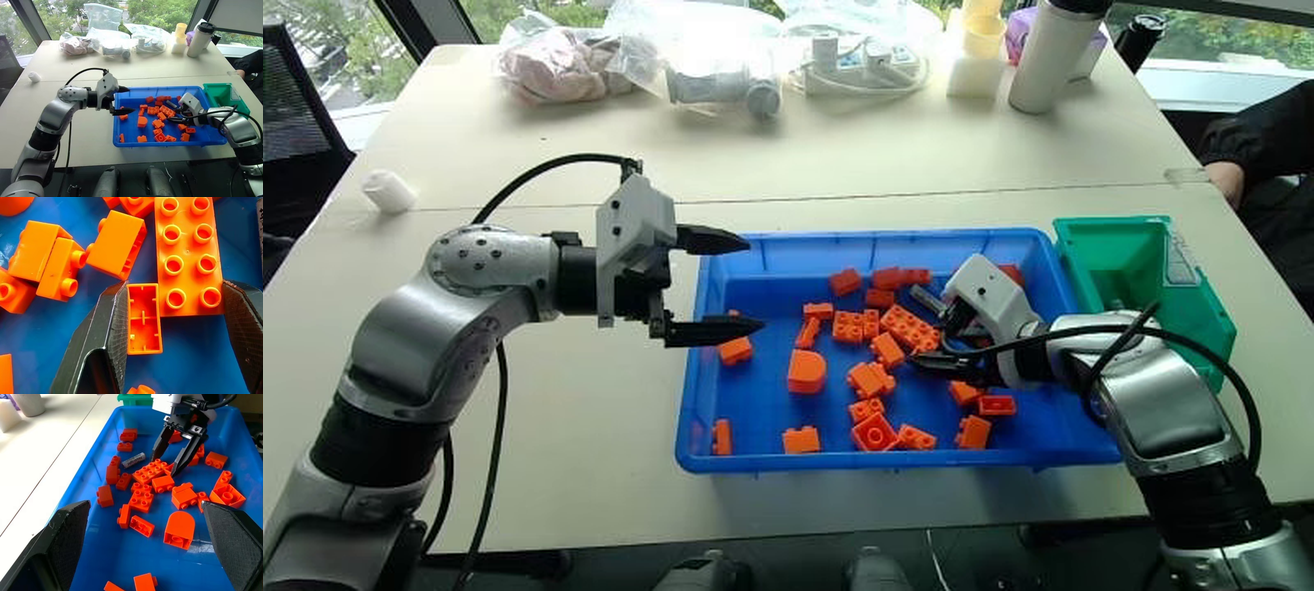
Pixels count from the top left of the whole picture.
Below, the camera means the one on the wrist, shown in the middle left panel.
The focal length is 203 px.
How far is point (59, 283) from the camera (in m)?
0.097
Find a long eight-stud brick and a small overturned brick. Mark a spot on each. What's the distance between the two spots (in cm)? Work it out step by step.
Long eight-stud brick: pixel (188, 254), depth ≈ 9.9 cm
Small overturned brick: pixel (143, 318), depth ≈ 9.4 cm
Gap across the image ≈ 3.7 cm
Depth gap = 9.9 − 9.4 = 0.5 cm
Distance = √(gap across the image² + depth gap²) = √(3.7² + 0.5²) = 3.7 cm
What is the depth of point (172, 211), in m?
0.099
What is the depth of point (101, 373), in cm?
6.2
